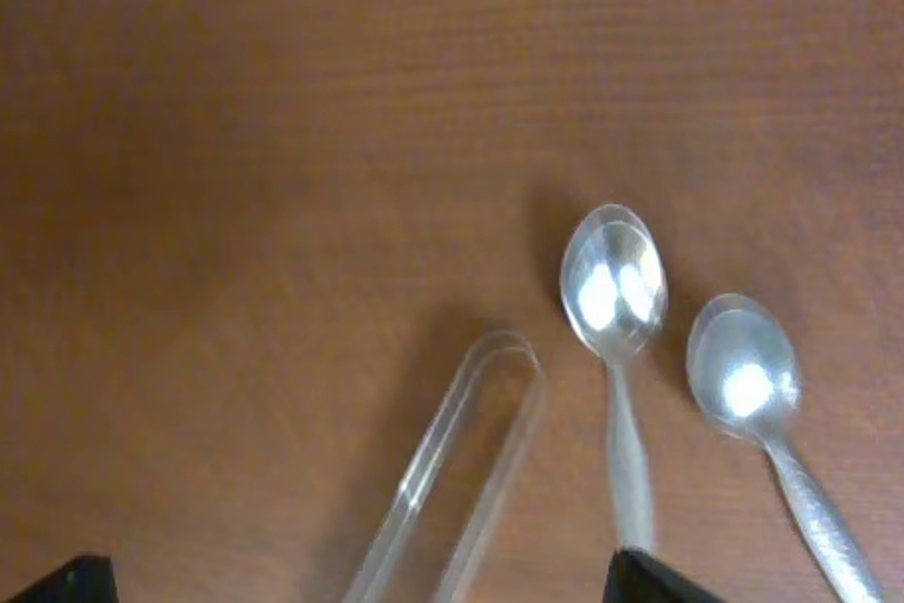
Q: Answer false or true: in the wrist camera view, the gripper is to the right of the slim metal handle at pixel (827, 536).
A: False.
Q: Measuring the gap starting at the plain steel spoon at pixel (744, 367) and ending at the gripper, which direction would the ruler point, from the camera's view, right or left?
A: Left.
